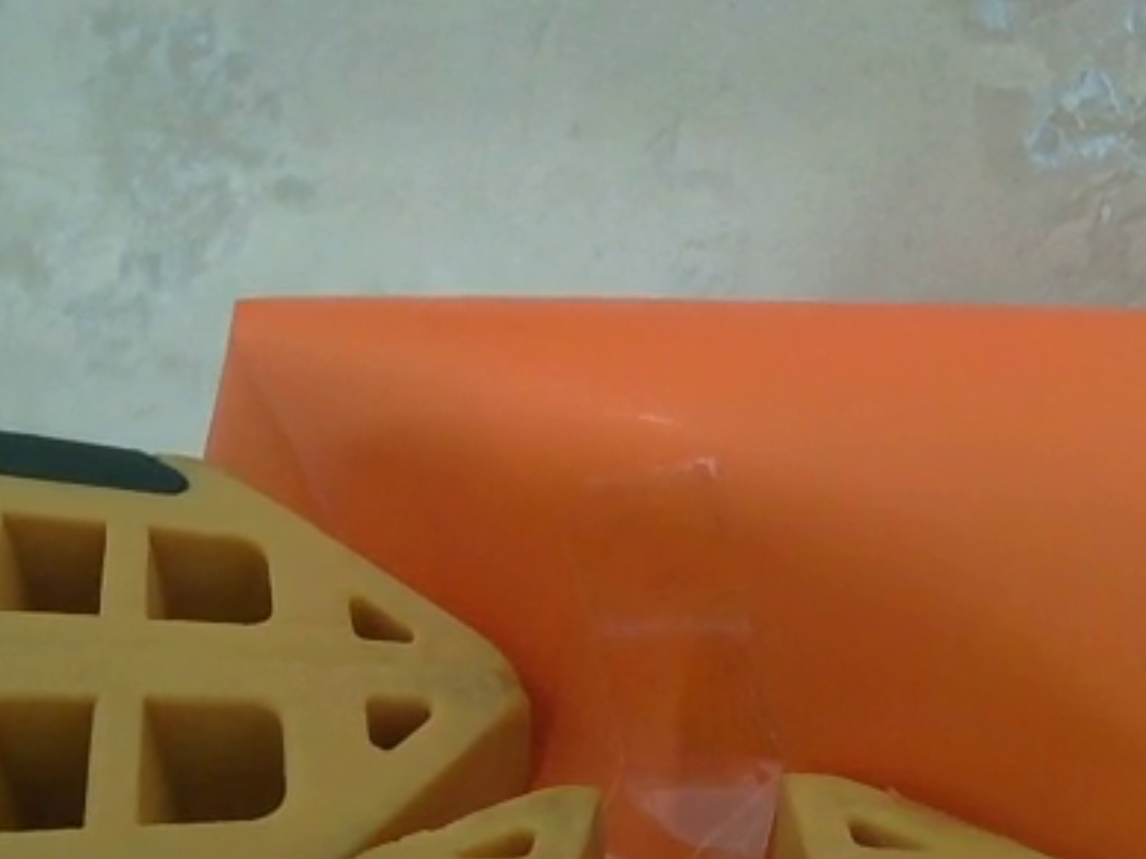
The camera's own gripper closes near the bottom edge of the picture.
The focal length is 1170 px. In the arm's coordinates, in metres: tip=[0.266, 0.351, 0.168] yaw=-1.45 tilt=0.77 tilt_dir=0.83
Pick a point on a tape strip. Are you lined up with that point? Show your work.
Tape strip: pixel (674, 600)
Where the gripper would land if it went straight down: (718, 826)
Offset right in the image ~ -0.003 m
Offset up in the image ~ 0.018 m
Image right, in the arm's axes = (cos(yaw), sin(yaw)) = (cos(-1.45), sin(-1.45)) = (0.121, -0.993)
Image up, in the arm's axes = (-sin(yaw), cos(yaw)) = (0.993, 0.121)
Move = offset right * image right + offset up * image up = -0.003 * (0.121, -0.993) + 0.018 * (0.993, 0.121) = (0.018, 0.005) m
Target = tip + move = (0.266, 0.351) + (0.018, 0.005) = (0.284, 0.356) m
Length of the move = sqrt(0.018**2 + 0.005**2) = 0.019 m
Lined up (within 0.02 m)? 0.019 < 0.02, so yes
